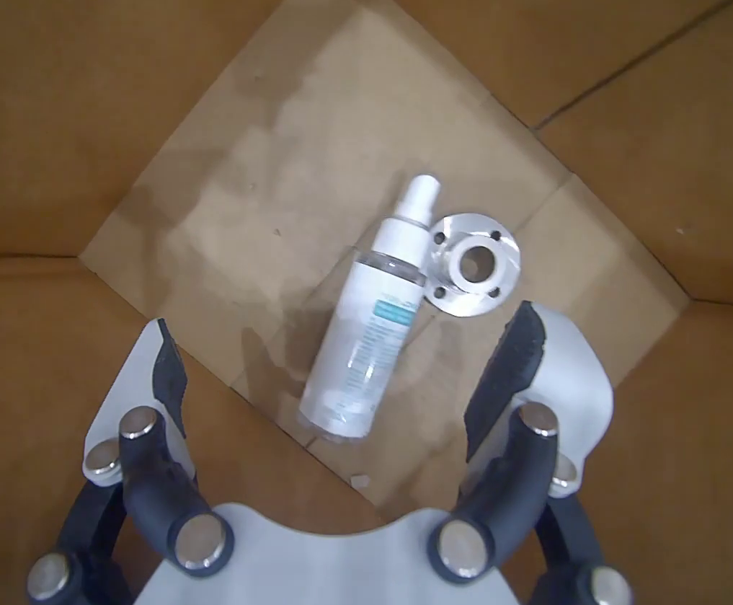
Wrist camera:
dist the white spray bottle at (x=370, y=316) to the round metal flange at (x=475, y=262)?
2.8 inches
What is the distance between the camera and the white spray bottle at (x=370, y=316)?
6.4 inches
Distance from camera to the round metal flange at (x=475, y=262): does it exceed 4 inches?
Yes
Need depth of the spot at pixel (x=323, y=486) from the camera.
7.3 inches
Find the difference in distance from the camera, the spot at pixel (x=330, y=360) versus the spot at pixel (x=536, y=450).
3.8 inches
